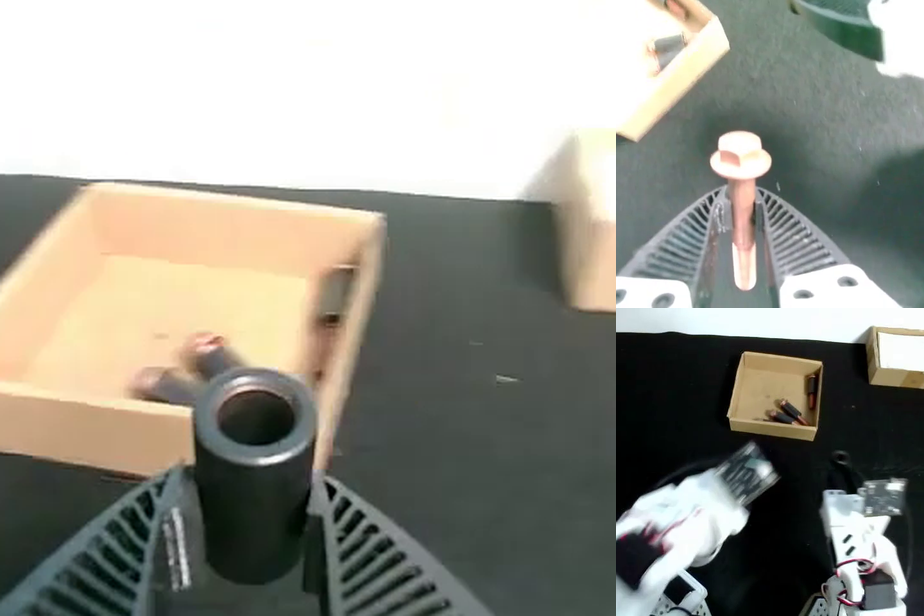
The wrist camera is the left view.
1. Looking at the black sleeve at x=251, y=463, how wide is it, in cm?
1.8
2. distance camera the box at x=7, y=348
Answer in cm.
34.2
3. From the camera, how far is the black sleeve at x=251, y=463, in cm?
10.7
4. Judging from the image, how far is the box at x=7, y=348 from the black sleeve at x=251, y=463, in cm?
26.6
